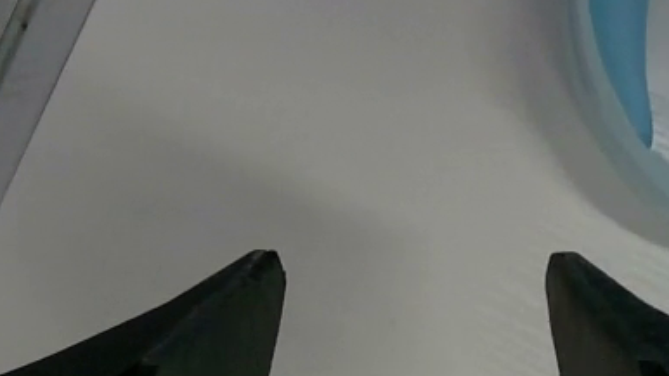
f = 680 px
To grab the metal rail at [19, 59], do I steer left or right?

Looks like left.

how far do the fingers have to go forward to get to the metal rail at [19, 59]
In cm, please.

Roughly 12.0 centimetres.

